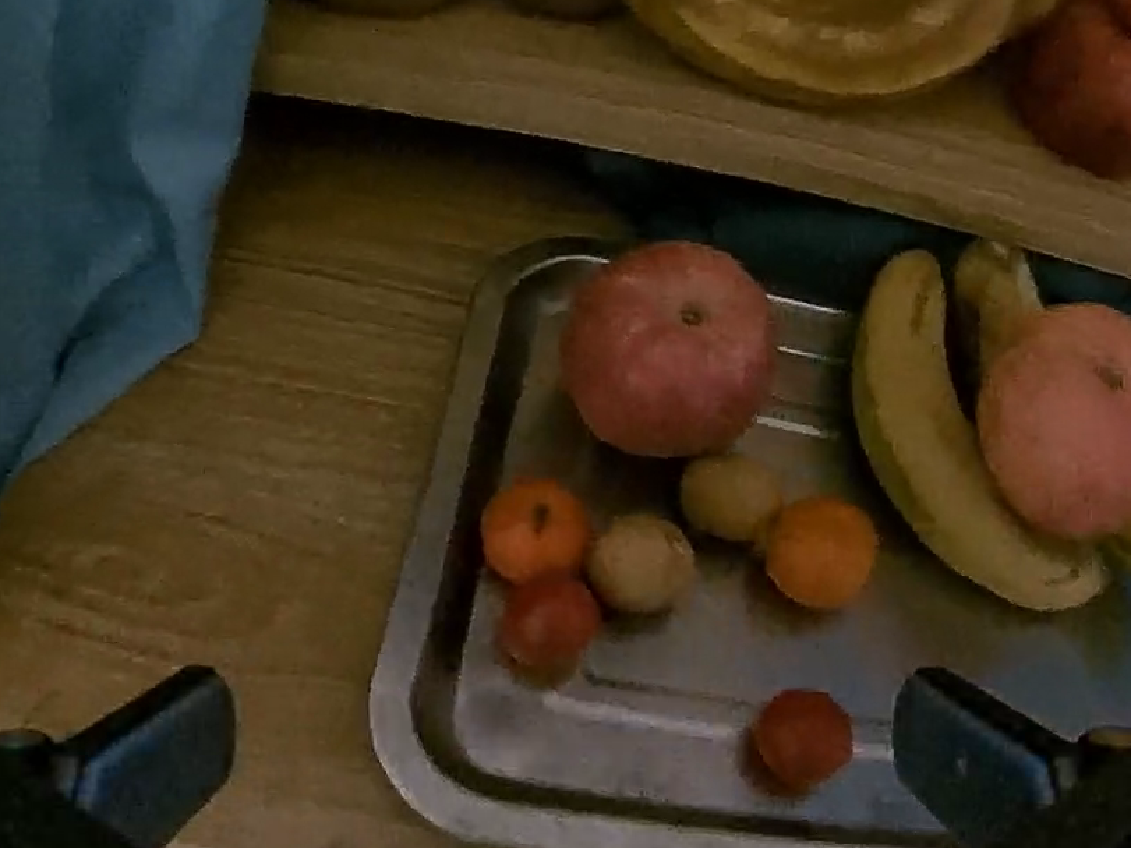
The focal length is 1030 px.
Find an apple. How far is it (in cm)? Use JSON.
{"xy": [668, 338], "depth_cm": 27.9}
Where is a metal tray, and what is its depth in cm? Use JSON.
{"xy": [622, 766], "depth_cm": 26.2}
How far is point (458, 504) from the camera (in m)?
0.29
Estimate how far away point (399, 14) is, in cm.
34.7
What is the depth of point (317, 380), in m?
0.33
